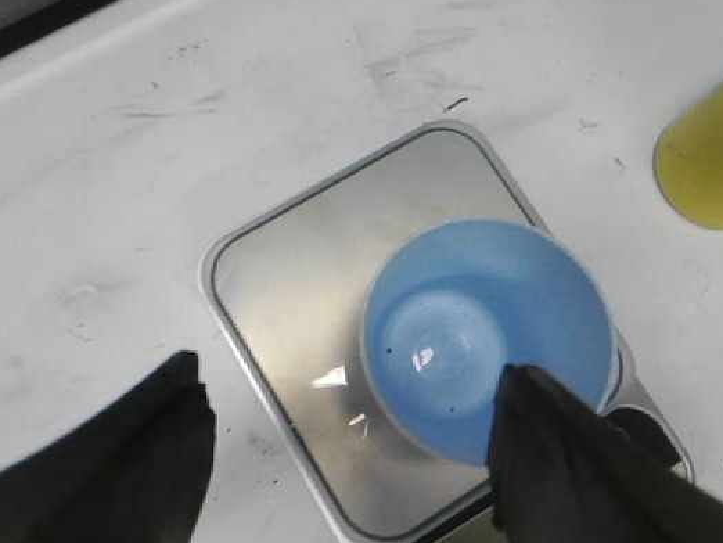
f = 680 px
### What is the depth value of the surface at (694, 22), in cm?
Roughly 36.1 centimetres.

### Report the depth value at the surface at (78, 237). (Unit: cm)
Roughly 32.1 centimetres.

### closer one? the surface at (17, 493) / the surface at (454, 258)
The surface at (17, 493).

